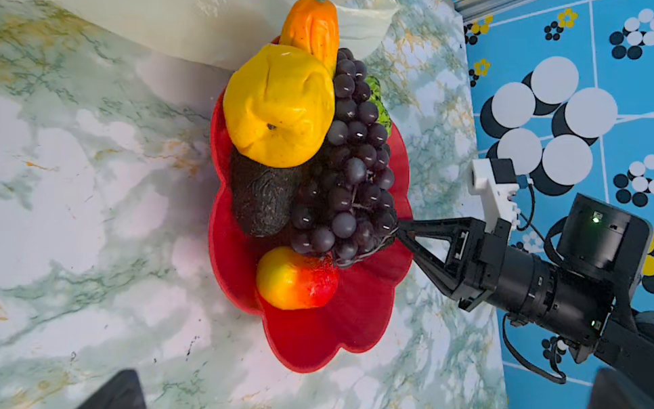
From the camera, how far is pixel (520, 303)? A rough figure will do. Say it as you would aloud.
forty-two centimetres
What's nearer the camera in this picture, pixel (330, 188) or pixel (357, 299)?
pixel (330, 188)
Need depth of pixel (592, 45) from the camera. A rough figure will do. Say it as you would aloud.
sixty-nine centimetres
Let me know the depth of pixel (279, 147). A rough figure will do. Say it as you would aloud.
twenty-eight centimetres
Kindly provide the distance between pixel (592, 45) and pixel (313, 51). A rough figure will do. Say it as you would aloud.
sixty-one centimetres
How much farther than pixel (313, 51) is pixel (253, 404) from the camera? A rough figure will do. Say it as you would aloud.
eight centimetres
